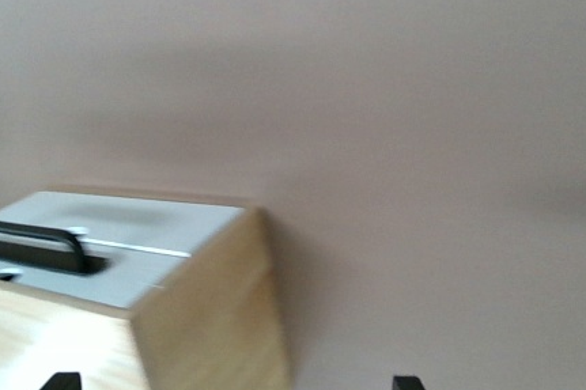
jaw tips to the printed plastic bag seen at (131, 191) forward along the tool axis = Can't see any printed plastic bag
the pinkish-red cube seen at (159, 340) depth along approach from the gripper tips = Not in this picture
